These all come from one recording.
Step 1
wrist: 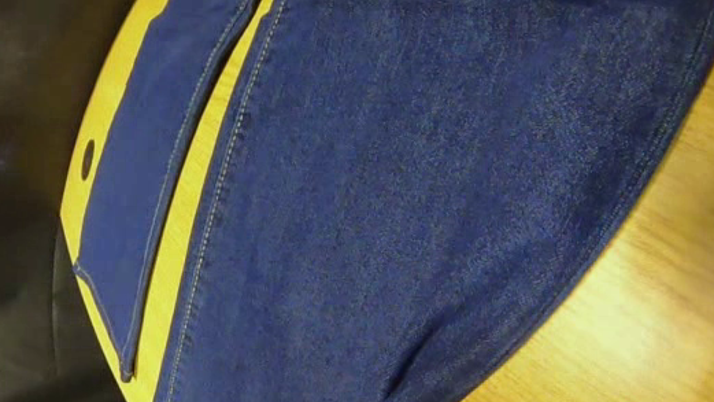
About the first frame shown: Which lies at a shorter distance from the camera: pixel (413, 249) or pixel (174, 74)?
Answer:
pixel (413, 249)
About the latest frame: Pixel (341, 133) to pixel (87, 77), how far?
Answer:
~65.2 cm
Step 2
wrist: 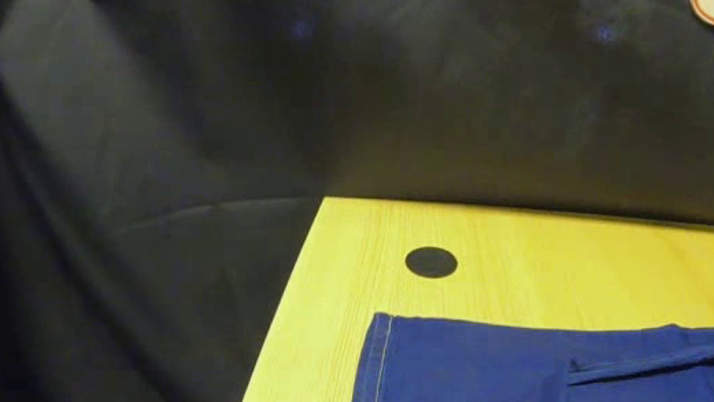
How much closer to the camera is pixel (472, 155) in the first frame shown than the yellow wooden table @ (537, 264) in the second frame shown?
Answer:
31.1 cm
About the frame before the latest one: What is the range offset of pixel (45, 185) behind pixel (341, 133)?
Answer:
~45.9 cm
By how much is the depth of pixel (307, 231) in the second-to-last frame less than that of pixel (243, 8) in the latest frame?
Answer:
23.8 cm
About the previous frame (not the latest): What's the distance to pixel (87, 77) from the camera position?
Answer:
~60.3 cm
